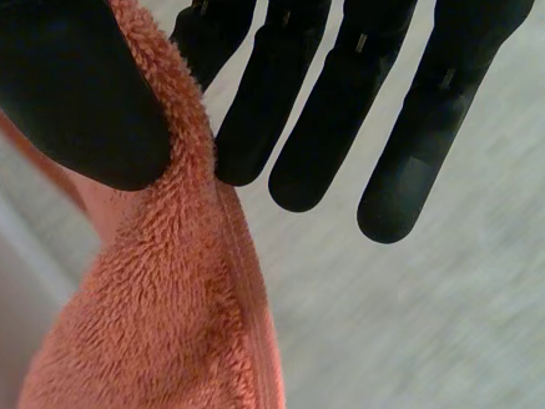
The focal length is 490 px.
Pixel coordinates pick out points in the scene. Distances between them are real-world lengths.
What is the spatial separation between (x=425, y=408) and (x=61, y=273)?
41.3cm

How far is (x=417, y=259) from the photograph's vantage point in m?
0.51

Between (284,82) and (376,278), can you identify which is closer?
(284,82)

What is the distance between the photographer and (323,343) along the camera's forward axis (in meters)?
0.51

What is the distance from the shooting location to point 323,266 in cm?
51.2

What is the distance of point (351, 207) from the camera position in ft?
1.68

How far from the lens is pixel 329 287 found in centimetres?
51.1

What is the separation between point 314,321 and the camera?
0.51 m

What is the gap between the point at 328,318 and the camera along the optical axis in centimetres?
51.0

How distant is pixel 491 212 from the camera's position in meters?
0.50

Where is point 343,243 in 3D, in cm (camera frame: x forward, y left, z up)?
(51.1, -7.2, -4.1)

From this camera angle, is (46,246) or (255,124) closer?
(255,124)

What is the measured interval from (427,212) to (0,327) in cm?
40.9

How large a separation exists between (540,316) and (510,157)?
15.8 cm

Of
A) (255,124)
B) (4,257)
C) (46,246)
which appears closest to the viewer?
(255,124)

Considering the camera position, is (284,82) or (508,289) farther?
(508,289)

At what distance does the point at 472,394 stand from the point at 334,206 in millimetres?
233

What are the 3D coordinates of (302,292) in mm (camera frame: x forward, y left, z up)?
(513, -31, -92)

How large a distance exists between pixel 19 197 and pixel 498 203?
1.676 ft

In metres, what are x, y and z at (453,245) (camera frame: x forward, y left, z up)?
(0.505, -0.180, -0.041)

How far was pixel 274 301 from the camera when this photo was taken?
51.4cm

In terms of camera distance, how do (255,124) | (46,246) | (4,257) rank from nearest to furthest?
(255,124)
(4,257)
(46,246)

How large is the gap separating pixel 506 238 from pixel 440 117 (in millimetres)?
425
